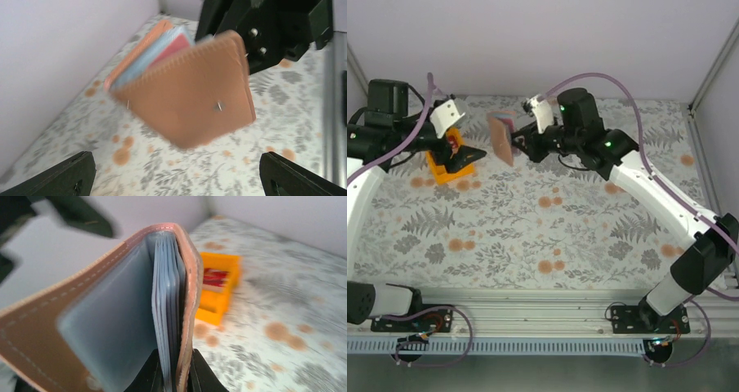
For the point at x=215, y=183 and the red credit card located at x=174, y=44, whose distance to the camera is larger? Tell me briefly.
The point at x=215, y=183, I'd say.
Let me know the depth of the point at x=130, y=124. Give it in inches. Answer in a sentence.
The camera is 20.1 in from the point at x=130, y=124.
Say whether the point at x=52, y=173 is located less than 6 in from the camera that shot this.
Yes.
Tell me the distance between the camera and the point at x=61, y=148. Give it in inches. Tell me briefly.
Estimated at 19.2 in.
